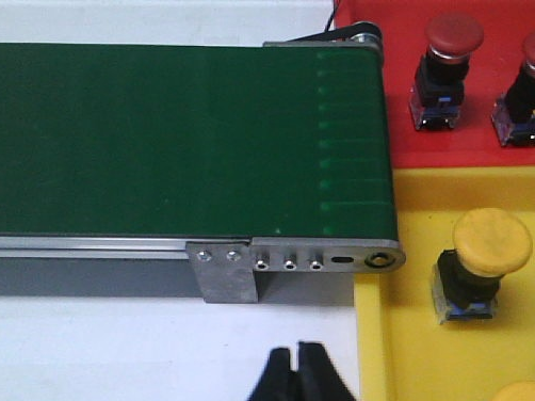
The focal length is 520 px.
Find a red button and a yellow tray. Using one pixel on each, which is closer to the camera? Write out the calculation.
Red button: at (453, 32), depth: about 34.3 cm
Yellow tray: at (427, 370), depth: about 30.3 cm
Depths: 30.3 < 34.3
Closer to the camera: yellow tray
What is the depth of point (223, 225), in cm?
27.4
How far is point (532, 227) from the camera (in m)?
0.354
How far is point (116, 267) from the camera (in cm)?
34.4
